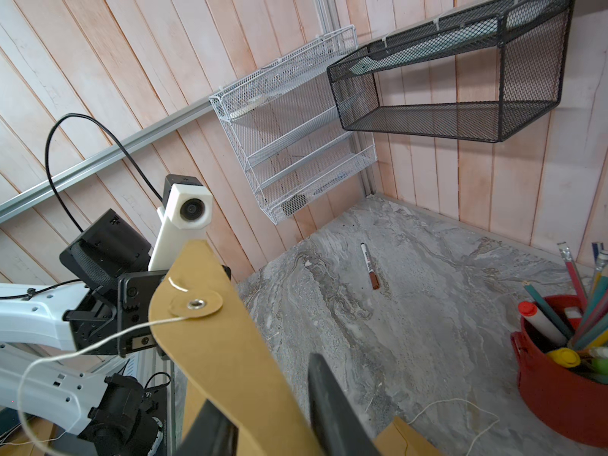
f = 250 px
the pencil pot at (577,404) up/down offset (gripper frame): down: 7 inches
